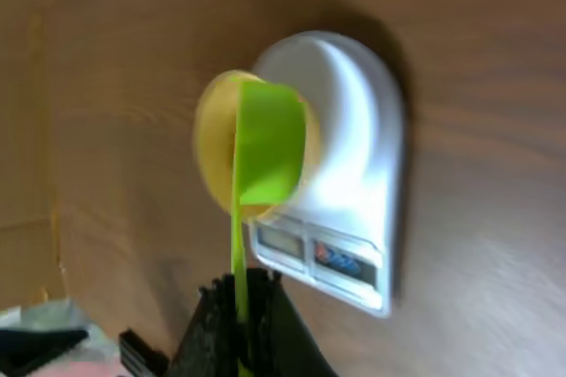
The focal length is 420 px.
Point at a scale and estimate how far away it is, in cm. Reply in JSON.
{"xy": [327, 239], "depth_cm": 35.9}
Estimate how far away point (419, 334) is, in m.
0.33
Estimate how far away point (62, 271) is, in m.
1.03
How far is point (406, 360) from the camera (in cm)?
34.1
